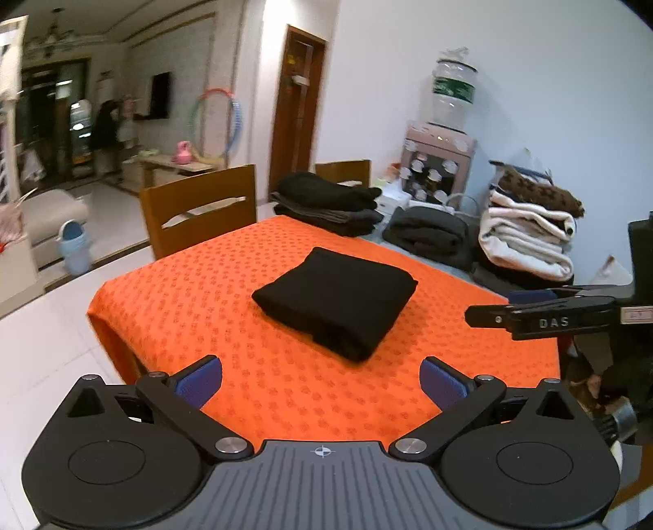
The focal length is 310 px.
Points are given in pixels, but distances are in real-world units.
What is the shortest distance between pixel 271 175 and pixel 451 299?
3.136 meters

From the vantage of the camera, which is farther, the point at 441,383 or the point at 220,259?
the point at 220,259

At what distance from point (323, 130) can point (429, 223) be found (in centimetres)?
103.5

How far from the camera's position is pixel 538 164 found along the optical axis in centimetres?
92.3

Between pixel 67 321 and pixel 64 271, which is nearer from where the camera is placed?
pixel 67 321

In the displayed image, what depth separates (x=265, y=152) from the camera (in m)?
3.009

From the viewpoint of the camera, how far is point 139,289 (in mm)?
476

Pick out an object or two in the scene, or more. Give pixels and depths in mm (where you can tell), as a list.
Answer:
- water dispenser [441, 163]
- orange patterned tablecloth [229, 294]: 509 mm
- black garment [337, 300]: 458 mm

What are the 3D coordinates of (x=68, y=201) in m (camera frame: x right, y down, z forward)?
(-2.096, -0.687, 1.799)

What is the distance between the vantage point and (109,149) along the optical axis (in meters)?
3.414

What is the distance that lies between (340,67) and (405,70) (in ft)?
1.127

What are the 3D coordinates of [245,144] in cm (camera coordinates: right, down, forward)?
(-77.0, -141.5, 278.5)

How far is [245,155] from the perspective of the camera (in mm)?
2845

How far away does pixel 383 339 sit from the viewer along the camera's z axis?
46.5 cm

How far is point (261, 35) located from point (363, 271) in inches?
116.88

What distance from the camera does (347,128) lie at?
1401 millimetres

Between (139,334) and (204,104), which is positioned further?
(204,104)

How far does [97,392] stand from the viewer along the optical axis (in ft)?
0.233
